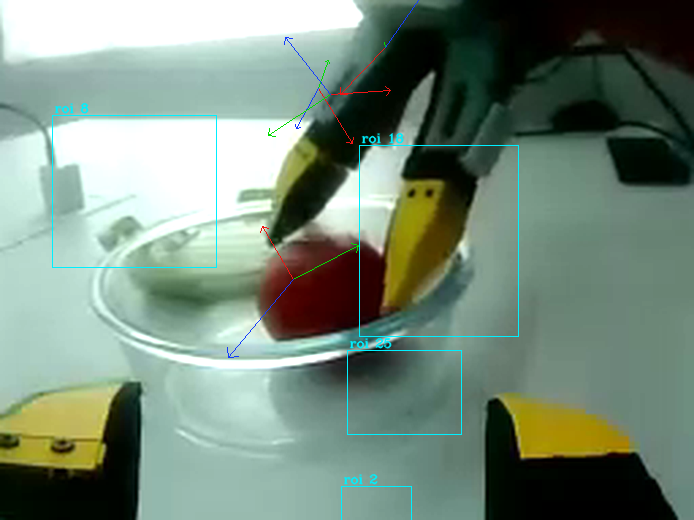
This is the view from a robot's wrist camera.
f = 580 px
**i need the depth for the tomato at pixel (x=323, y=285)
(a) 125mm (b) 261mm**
b

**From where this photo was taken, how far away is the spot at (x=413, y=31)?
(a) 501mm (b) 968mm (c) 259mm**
c

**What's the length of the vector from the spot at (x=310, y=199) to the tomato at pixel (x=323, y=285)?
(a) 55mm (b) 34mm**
a

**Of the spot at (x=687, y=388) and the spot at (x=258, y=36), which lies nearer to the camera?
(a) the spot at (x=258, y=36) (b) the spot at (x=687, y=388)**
b

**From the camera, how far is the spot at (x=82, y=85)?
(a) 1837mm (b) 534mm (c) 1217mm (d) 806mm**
a

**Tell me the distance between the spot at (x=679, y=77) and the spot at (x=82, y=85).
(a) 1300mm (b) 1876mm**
b

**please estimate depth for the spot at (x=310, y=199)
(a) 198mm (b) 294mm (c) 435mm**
b

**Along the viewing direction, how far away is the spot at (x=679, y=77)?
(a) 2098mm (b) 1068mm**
b

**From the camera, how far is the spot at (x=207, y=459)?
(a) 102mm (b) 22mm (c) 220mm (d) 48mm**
c

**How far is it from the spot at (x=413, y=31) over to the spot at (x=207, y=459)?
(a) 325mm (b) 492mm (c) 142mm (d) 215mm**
d

